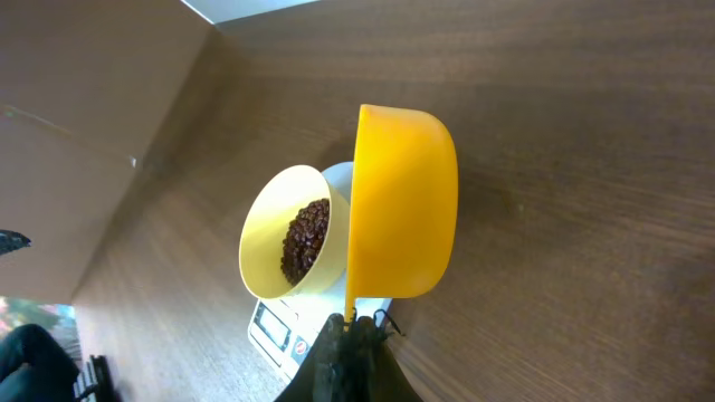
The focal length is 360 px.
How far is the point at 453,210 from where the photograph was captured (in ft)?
0.326

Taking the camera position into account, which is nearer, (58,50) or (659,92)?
(659,92)

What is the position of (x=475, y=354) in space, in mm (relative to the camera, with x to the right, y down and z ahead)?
(86, 109, 256)

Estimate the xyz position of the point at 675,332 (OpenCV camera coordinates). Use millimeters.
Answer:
(174, 72, 195)

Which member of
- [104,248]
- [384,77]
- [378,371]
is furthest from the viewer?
[104,248]

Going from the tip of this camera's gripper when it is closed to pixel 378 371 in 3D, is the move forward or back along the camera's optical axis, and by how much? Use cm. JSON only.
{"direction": "back", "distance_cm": 3.1}

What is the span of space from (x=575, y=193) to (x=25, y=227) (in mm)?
1067

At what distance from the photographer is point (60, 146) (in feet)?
2.669

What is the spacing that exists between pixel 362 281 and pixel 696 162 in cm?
23.8

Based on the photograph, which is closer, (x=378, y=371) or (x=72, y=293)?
(x=378, y=371)

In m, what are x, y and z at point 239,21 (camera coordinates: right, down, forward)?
(-0.262, -0.410, 0.825)

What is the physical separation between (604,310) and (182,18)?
40.26 inches

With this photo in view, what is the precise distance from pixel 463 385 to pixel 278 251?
0.664 ft

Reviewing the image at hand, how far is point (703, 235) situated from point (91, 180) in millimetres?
1070

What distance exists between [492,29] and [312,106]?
0.822 ft

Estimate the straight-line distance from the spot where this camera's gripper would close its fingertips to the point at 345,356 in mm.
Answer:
20

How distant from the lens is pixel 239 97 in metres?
0.674

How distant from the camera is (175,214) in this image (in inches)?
26.44

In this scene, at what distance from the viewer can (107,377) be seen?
0.609m

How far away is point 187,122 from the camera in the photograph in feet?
2.657

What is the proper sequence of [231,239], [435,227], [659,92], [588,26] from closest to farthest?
1. [435,227]
2. [659,92]
3. [588,26]
4. [231,239]

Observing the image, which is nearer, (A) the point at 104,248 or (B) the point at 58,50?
(B) the point at 58,50

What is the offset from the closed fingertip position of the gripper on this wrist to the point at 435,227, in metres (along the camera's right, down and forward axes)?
(0.022, -0.028, 0.002)

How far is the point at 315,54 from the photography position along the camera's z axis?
552 mm

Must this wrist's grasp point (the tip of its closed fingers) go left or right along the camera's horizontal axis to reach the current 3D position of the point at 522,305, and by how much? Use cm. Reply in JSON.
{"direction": "right", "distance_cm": 11.6}

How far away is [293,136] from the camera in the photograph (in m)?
0.512

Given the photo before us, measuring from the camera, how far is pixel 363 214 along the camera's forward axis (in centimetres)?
9.3
